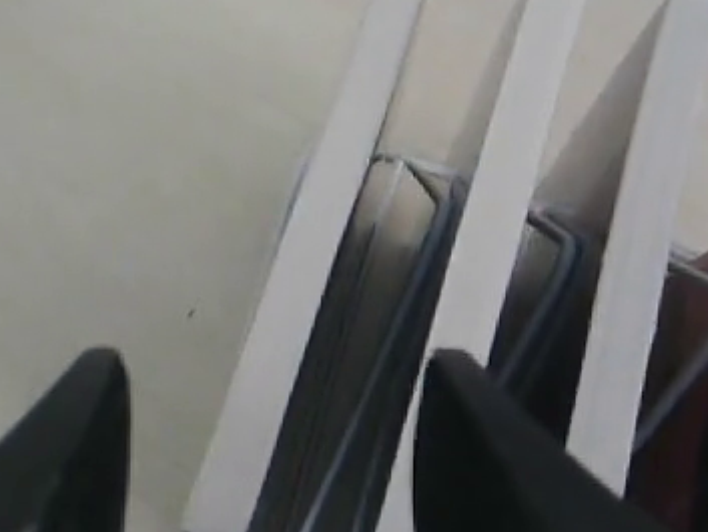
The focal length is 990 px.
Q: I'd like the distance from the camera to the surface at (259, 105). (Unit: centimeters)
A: 42.0
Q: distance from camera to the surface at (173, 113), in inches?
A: 16.3
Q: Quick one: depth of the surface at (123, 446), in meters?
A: 0.113
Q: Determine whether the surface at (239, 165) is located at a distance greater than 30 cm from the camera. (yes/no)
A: yes
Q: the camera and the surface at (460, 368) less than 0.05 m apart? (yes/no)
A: no
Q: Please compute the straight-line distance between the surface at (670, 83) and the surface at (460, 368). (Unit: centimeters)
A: 11.6
